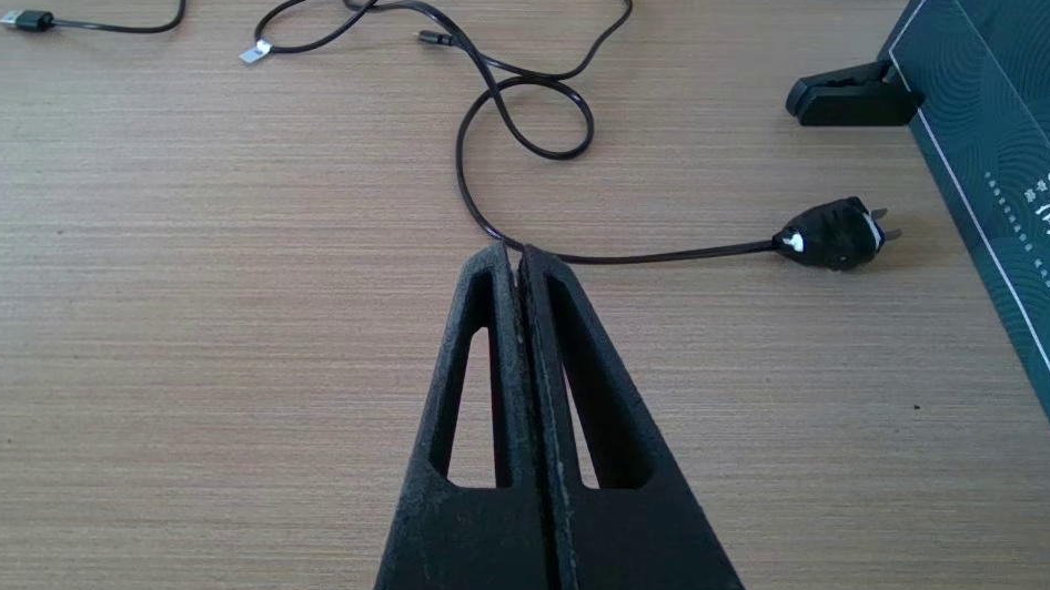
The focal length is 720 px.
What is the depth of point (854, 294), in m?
0.335
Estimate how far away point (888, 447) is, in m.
0.294
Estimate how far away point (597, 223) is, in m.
0.356
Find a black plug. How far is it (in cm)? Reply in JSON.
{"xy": [834, 238], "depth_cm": 33.3}
